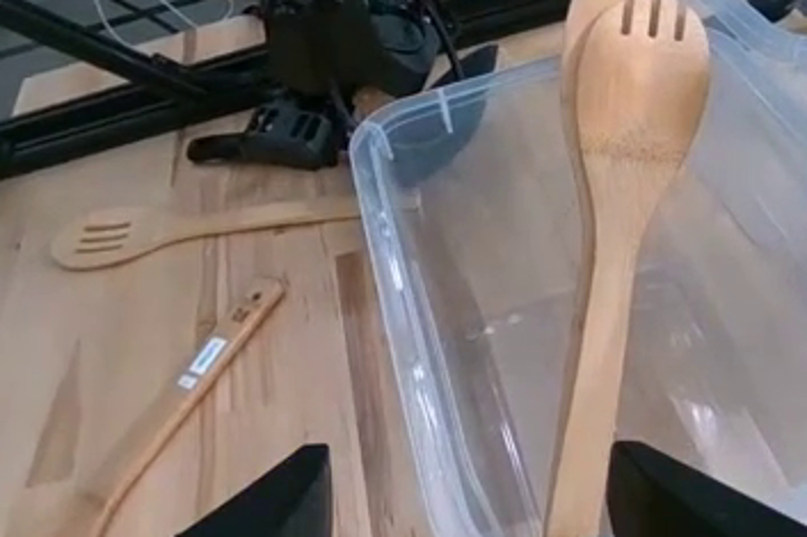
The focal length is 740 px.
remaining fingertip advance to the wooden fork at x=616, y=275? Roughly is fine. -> That'd be 23cm.
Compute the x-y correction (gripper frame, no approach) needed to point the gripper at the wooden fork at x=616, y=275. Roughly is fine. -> Go 8cm to the right and 3cm down.
